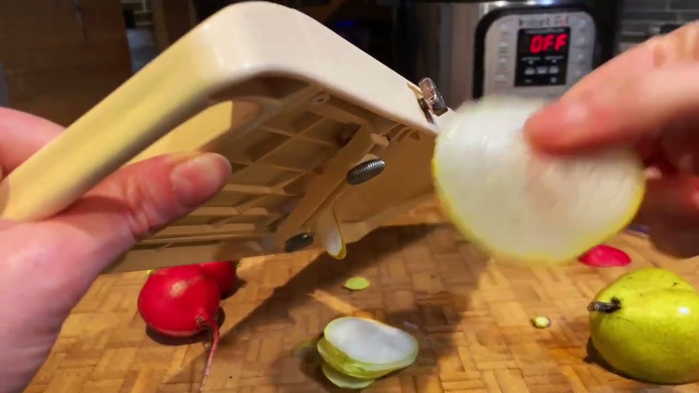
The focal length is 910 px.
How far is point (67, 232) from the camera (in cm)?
32.4
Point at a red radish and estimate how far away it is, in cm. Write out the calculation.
Pixel: (182, 304)
Endpoints: (155, 271), (215, 350)
Size in pixels = sqrt((215 - 155)**2 + (350 - 271)**2) = 99 px
Physical size ~ 5.3 cm
Distance = focal length * physical size / size in pixels = 910 * 5.3 / 99 = 48.7 cm
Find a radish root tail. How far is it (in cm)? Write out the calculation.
Pixel: (214, 345)
Endpoints: (202, 391), (212, 316)
Size in pixels = sqrt((212 - 202)**2 + (391 - 316)**2) = 76 px
Physical size ~ 3.9 cm
Distance = focal length * physical size / size in pixels = 910 * 3.9 / 76 = 46.7 cm
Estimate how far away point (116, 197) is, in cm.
33.0
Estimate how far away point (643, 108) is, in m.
0.31
